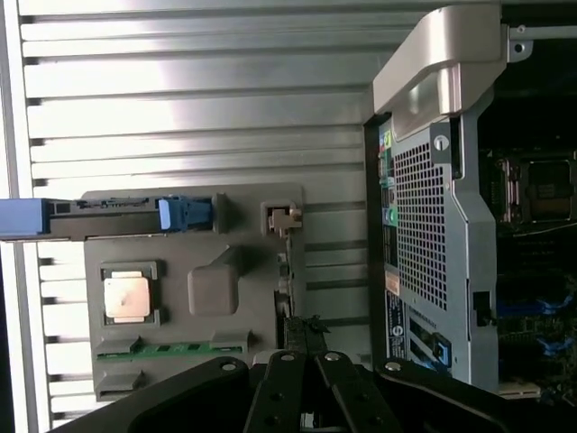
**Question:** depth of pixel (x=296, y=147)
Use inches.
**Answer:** 14.2 in from the camera.

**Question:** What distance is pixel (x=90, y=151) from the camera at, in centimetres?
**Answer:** About 35.5 cm from the camera.

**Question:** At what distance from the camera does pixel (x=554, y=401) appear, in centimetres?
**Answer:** 35.0 cm, roughly.

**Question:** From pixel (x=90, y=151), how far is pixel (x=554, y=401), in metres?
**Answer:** Estimated: 0.528 m.

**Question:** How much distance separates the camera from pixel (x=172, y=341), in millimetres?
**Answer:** Pixel (x=172, y=341) sits about 356 mm away.

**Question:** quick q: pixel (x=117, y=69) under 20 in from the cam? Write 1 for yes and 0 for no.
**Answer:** 1

